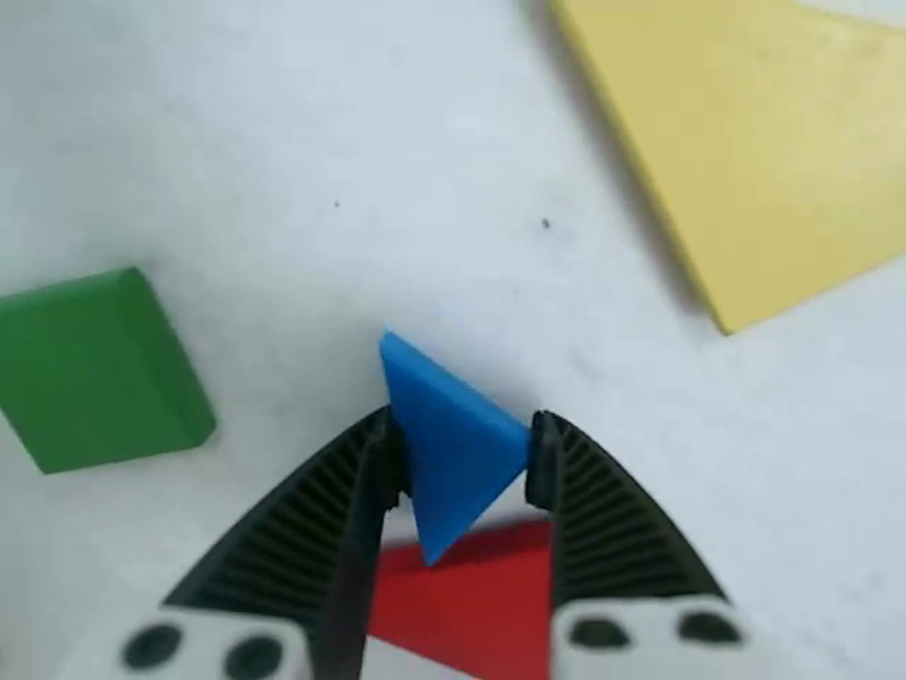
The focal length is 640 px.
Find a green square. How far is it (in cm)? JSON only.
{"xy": [99, 371], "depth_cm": 11.4}
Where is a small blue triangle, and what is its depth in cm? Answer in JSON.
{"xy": [453, 441], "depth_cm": 11.6}
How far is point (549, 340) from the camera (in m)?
0.117
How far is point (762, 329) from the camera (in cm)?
11.4
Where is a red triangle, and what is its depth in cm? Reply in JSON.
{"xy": [467, 602], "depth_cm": 13.7}
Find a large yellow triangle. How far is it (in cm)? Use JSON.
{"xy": [750, 142], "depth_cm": 9.5}
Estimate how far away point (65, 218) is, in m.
0.111
